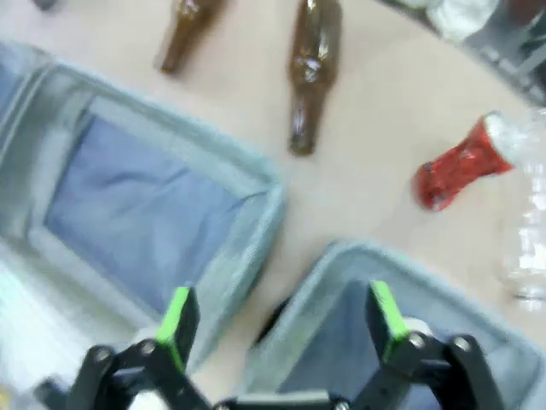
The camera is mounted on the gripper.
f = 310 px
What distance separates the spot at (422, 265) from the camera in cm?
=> 30.5cm.
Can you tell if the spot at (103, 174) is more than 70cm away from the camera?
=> No.
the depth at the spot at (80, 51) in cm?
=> 35.1cm.
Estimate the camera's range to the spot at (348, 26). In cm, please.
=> 34.0cm.
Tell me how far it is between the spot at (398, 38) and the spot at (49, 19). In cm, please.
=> 57.1cm.
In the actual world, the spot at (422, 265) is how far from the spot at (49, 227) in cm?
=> 44.8cm.
